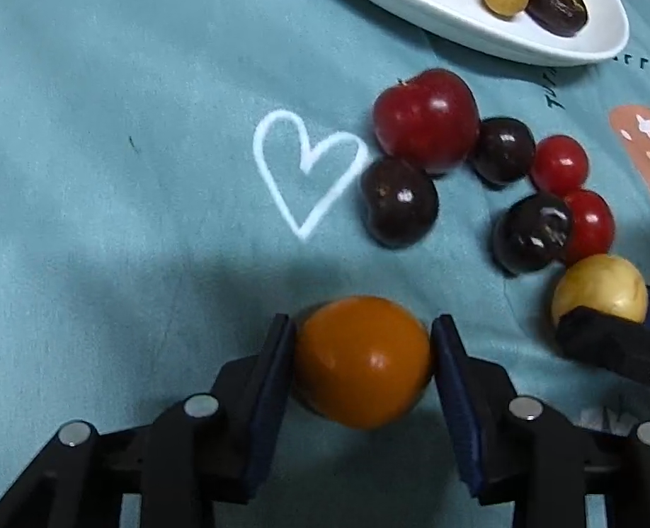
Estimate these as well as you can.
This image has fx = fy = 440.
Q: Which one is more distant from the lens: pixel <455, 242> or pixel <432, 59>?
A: pixel <432, 59>
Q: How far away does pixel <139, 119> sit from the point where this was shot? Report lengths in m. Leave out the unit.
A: 0.146
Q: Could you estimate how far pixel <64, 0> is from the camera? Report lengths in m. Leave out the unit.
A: 0.155
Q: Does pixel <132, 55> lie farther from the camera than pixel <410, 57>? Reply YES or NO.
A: NO
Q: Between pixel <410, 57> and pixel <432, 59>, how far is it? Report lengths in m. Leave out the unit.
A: 0.012
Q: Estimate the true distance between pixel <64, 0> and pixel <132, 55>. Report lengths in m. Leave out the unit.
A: 0.062
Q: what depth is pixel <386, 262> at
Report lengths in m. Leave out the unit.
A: 0.149
